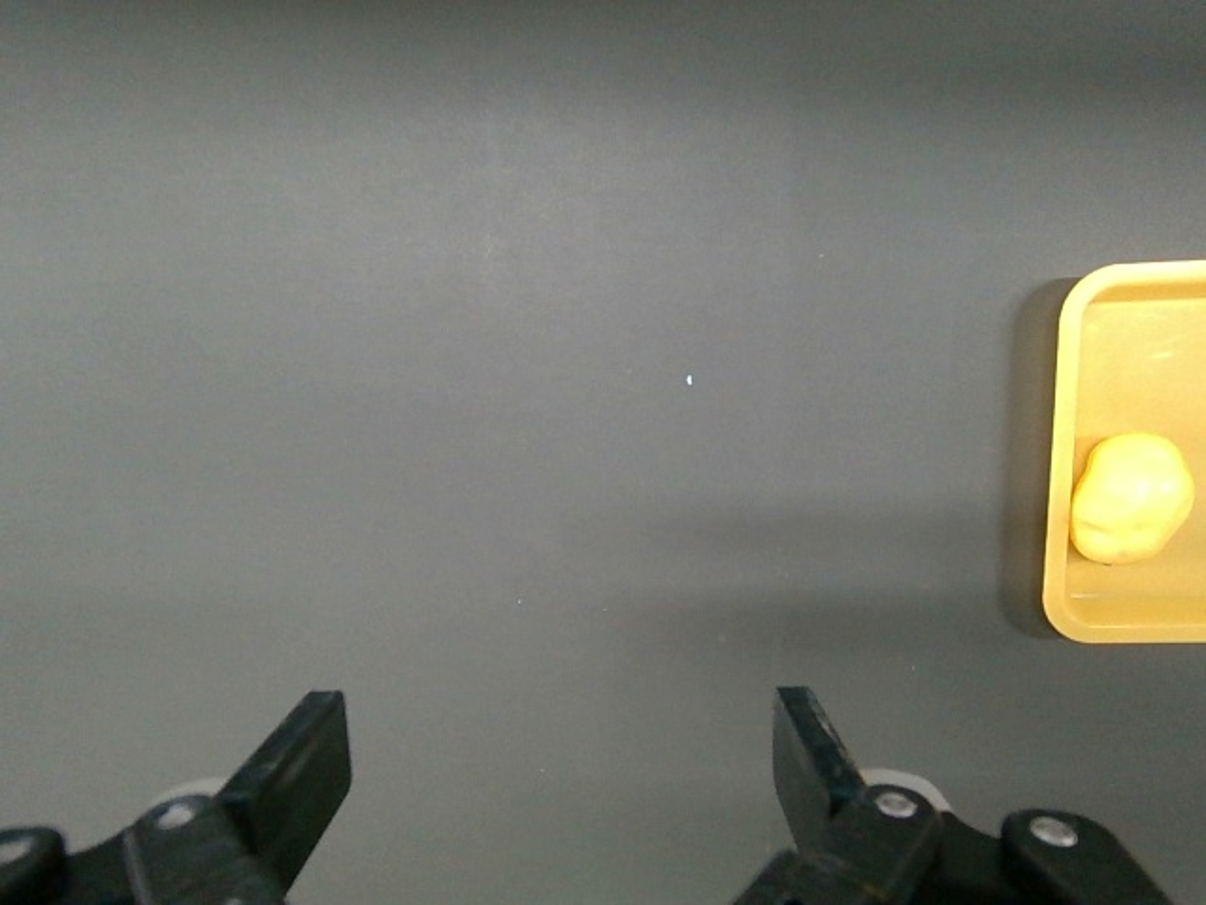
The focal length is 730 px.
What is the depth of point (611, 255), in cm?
52.0
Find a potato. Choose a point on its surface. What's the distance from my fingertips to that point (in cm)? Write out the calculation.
Where the fingertips would meet: at (563, 737), depth ≈ 16.4 cm
Potato: at (1131, 498), depth ≈ 47.0 cm
Forward = object depth − fingertip depth = 47.0 − 16.4 = 30.6 cm
Right of the fingertips ≈ 34.9 cm
Down from the fingertips ≈ -3.8 cm
Straight-line distance = √(forward² + right² + down²) = √(30.6² + 34.9² + (-3.8)²) = 46.6 cm
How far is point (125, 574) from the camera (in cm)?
58.3
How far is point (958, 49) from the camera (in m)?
0.48
